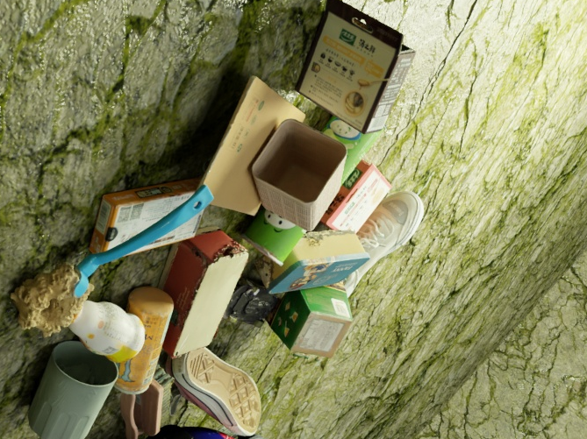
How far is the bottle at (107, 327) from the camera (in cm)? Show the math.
Endpoints: (78, 314), (141, 349)
True span ≈ 8.5 cm
Span in the image = √((141 − 78)² + (349 − 314)²) = 72 px
Focal length ≈ 810 px
Distance = focal length × true span ÷ span in the image = 810 × 8.5 ÷ 72 = 95.6 cm
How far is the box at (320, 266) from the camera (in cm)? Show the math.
Endpoints: (259, 270), (366, 252)
True span ≈ 16.5 cm
Span in the image = √((366 − 259)² + (270 − 252)²) = 109 px
Distance = focal length × true span ÷ span in the image = 810 × 16.5 ÷ 109 = 122.6 cm
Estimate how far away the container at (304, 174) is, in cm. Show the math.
Endpoints: (320, 132), (275, 214)
True span ≈ 11.7 cm
Span in the image = √((320 − 275)² + (214 − 132)²) = 94 px
Distance = focal length × true span ÷ span in the image = 810 × 11.7 ÷ 94 = 100.8 cm
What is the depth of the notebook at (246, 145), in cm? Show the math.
Endpoints: (278, 93), (222, 208)
True span ≈ 15.2 cm
Span in the image = √((278 − 222)² + (208 − 93)²) = 128 px
Distance = focal length × true span ÷ span in the image = 810 × 15.2 ÷ 128 = 96.2 cm
